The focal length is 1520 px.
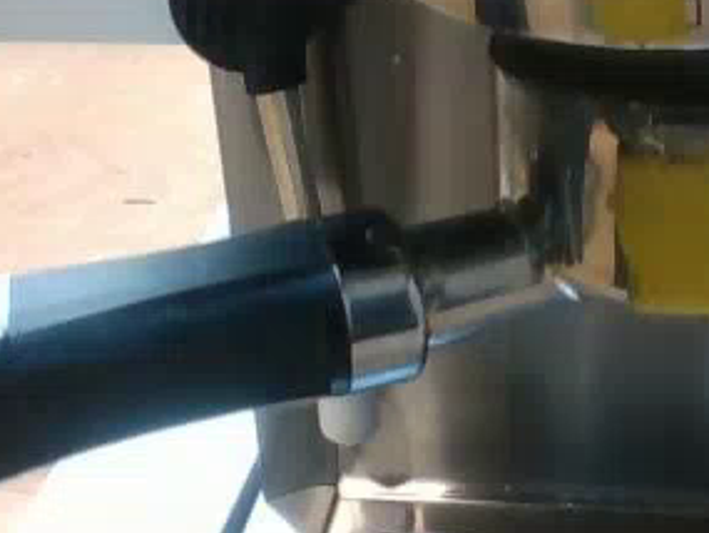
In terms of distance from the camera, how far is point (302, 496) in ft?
1.175

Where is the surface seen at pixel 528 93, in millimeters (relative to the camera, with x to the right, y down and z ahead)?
(26, -26, 225)

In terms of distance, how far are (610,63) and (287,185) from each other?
0.352 ft

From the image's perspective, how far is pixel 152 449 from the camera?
38.4cm

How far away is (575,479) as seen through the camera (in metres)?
0.343

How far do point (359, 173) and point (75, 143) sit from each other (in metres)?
0.359

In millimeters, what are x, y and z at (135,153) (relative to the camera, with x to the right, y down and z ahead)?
(-89, -46, 635)

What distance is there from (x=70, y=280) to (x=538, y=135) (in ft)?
0.234

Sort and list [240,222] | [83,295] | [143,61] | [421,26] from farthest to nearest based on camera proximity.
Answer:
[143,61]
[240,222]
[421,26]
[83,295]

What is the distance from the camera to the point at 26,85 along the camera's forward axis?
2.309ft

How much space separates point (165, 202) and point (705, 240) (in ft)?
1.302

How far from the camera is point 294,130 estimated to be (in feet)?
0.983

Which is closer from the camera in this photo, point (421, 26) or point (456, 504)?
point (421, 26)

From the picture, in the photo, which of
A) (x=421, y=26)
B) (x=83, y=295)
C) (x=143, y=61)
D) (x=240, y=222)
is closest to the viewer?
(x=83, y=295)

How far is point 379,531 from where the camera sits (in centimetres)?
34.0

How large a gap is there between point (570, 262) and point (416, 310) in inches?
1.07

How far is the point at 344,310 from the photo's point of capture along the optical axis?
219 mm

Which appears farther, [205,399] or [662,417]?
[662,417]

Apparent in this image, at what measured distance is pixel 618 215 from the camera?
0.731 feet

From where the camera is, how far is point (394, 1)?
0.290m

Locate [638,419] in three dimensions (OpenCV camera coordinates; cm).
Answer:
(6.2, 3.4, 33.0)

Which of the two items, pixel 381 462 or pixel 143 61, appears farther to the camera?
pixel 143 61

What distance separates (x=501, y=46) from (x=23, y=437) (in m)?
0.089
